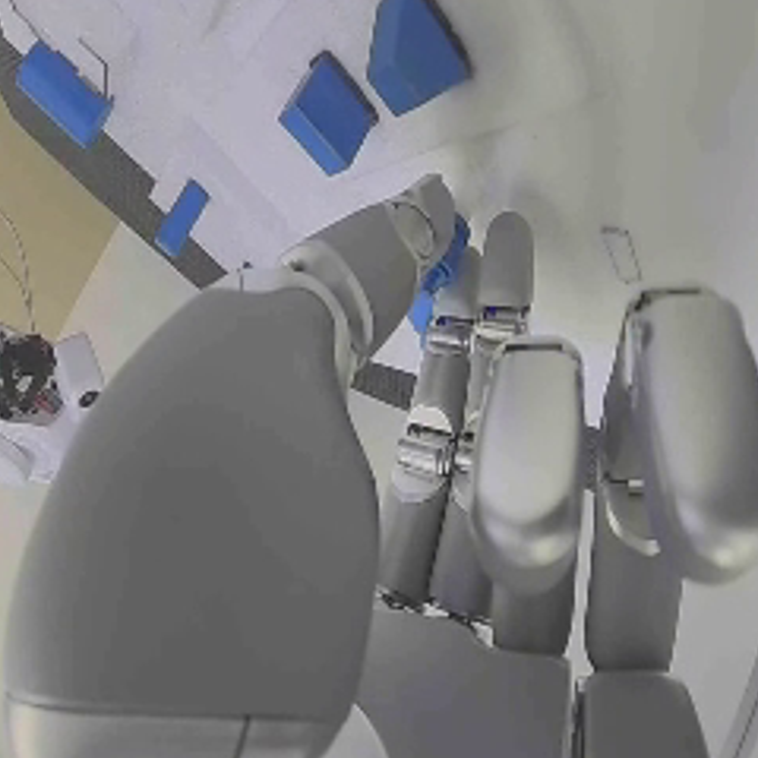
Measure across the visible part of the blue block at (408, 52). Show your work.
True size ~ 2.1 cm
Edge pixels: (380, 1), (434, 97)
Size in pixels = sqrt((434 - 380)**2 + (97 - 1)**2) = 110 px
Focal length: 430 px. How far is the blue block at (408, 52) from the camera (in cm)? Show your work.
Depth = focal length * true size / size in pixels = 430 * 2.1 / 110 = 8.2 cm
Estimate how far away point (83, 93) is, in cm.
21.3
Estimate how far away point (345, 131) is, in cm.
10.9
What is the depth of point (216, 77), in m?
0.153
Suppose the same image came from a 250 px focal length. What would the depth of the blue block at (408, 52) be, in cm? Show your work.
Depth = focal length * true size / size in pixels = 250 * 2.1 / 110 = 4.8 cm
